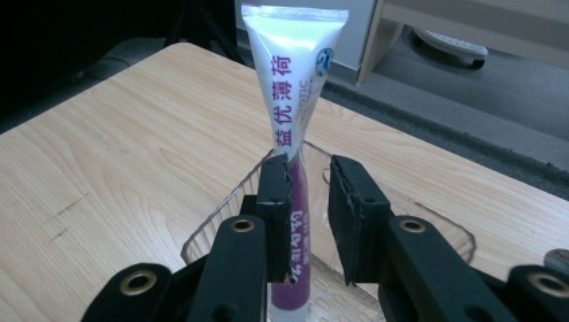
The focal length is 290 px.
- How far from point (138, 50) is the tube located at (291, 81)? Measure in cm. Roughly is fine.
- 180 centimetres
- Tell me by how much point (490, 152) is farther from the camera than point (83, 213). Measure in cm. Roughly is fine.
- 89 centimetres
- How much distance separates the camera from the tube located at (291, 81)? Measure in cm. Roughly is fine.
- 9 centimetres
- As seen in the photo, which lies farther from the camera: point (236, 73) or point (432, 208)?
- point (236, 73)
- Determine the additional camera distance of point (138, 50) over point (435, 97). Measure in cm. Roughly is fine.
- 22 centimetres
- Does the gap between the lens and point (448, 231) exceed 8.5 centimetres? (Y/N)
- Y
